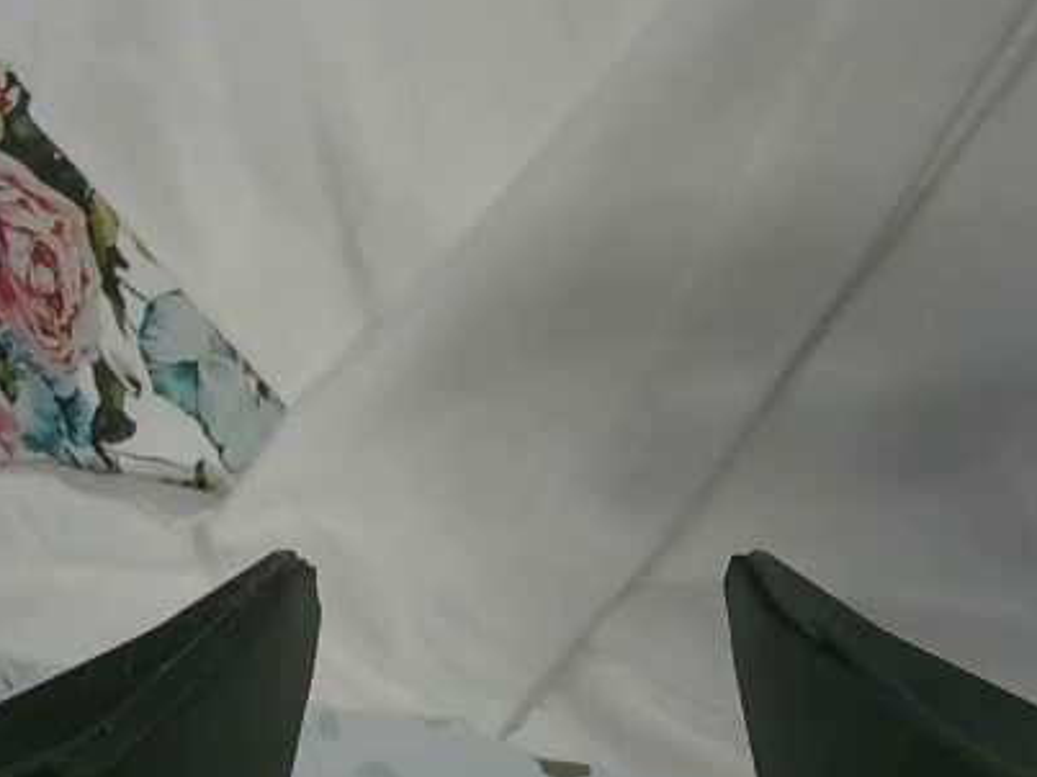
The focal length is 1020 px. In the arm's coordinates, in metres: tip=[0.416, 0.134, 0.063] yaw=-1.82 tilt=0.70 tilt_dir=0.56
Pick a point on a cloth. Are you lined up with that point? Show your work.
Cloth: pixel (824, 194)
Spot straight below the gripper: (671, 442)
Gap right in the picture ≈ 0.024 m
Gap up in the picture ≈ 0.048 m
Picture right, in the arm's axes = (cos(yaw), sin(yaw)) = (cos(-1.82), sin(-1.82)) = (-0.247, -0.969)
Picture up, in the arm's axes = (-sin(yaw), cos(yaw)) = (0.969, -0.247)
Move = gap right * picture right + gap up * picture up = 0.024 * (-0.247, -0.969) + 0.048 * (0.969, -0.247) = (0.041, -0.035) m
Goal = tip + move = (0.416, 0.134) + (0.041, -0.035) = (0.457, 0.099) m
Distance to move = sqrt(0.041^2 + (-0.035)^2) = 0.054 m
Lined up (within 0.02 m)? 0.054 >= 0.02, so no
